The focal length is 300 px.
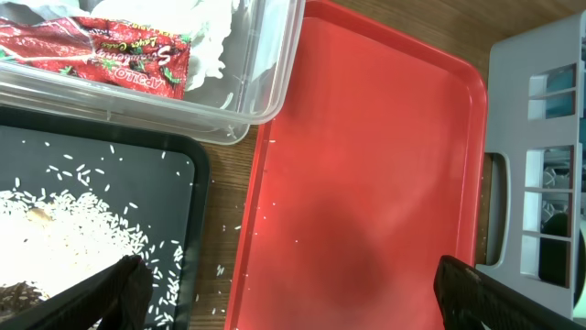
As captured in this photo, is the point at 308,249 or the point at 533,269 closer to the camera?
the point at 308,249

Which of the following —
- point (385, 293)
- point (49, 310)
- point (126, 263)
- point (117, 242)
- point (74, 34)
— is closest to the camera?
point (49, 310)

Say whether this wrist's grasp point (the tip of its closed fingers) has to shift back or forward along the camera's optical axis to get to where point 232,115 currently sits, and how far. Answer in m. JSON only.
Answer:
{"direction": "forward", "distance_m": 0.088}

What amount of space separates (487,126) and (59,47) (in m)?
0.48

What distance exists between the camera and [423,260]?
0.36m

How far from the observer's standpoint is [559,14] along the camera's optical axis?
1.627 feet

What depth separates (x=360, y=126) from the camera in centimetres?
33.4

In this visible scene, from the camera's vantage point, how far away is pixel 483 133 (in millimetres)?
389

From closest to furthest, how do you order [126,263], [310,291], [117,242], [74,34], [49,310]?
[49,310]
[126,263]
[74,34]
[117,242]
[310,291]

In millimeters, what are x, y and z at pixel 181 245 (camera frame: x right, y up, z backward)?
(-98, -69, -260)

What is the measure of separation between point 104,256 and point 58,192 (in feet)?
0.20

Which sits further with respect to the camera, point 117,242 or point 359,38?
point 359,38

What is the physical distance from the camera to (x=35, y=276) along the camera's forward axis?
0.718ft

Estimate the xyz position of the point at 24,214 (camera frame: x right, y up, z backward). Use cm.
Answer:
(-20.2, -3.7, -22.0)

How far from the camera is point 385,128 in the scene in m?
0.35

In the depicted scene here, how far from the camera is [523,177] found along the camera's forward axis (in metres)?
0.36

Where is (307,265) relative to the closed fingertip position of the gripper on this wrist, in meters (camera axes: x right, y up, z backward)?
(0.015, -0.067, -0.207)

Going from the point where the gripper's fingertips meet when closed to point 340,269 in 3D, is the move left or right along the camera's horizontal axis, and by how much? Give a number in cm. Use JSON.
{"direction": "right", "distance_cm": 5.0}

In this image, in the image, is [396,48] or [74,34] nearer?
[74,34]

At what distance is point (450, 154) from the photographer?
1.252ft

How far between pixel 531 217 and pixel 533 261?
51 mm

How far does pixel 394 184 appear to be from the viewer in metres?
0.35

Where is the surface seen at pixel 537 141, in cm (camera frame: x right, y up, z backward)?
(29.3, 2.9, -35.4)

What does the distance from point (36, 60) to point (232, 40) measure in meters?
0.15

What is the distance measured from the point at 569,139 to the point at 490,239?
15.2 centimetres

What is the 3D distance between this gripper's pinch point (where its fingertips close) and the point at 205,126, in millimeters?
193

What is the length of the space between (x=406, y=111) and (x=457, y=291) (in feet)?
1.01
